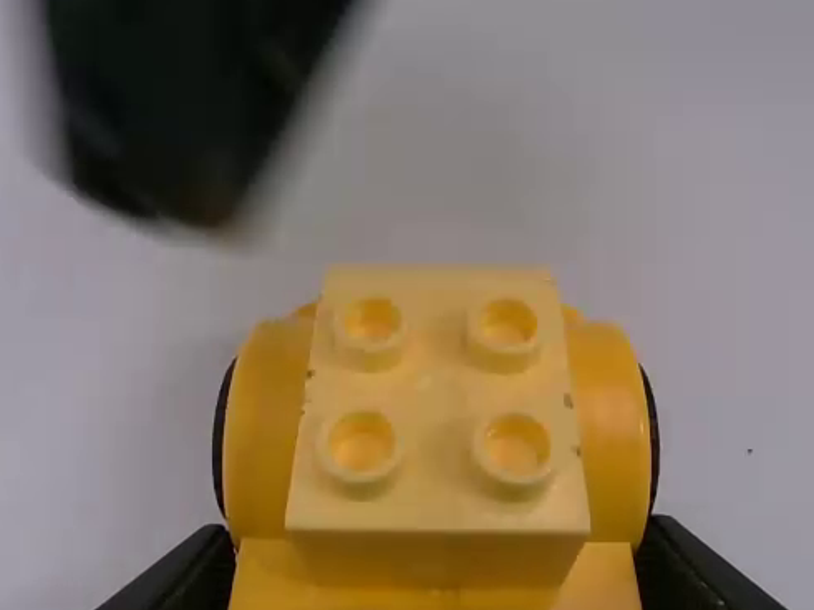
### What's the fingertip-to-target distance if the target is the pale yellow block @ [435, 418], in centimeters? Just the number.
3.5

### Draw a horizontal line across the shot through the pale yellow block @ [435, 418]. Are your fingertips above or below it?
below

